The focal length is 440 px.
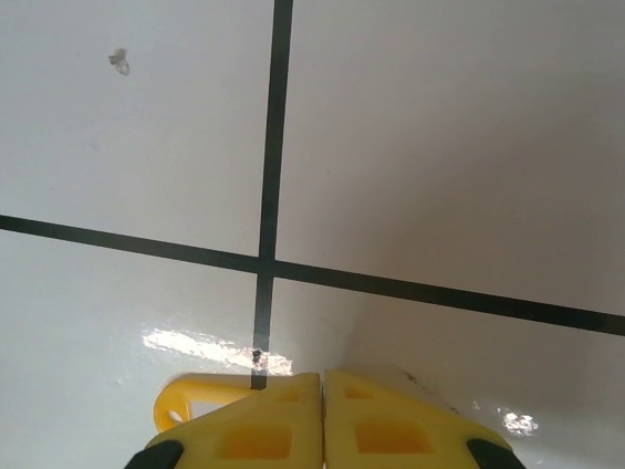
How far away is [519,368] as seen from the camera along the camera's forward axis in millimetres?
90

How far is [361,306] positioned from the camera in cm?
9.6

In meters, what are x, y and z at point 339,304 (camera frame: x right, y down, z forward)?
(0.006, 0.016, 0.097)

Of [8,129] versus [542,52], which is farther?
[8,129]

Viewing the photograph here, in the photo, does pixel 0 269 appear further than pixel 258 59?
Yes

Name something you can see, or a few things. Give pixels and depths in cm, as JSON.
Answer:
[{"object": "yellow key tag", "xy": [183, 398], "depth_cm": 11.1}]

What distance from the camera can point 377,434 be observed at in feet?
0.234

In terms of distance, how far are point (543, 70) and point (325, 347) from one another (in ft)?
0.234

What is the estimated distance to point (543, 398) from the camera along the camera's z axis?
0.090 metres

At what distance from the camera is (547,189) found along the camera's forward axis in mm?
82

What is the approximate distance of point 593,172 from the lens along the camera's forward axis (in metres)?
0.079

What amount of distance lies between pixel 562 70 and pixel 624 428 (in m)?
0.072

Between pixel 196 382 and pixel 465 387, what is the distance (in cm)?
6.5

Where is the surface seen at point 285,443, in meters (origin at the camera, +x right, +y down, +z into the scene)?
(-0.004, 0.033, 0.070)

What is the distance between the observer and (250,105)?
0.093 metres

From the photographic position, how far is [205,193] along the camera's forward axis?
10.0 centimetres

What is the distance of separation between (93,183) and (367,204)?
6.7 cm

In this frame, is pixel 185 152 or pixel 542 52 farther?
pixel 185 152
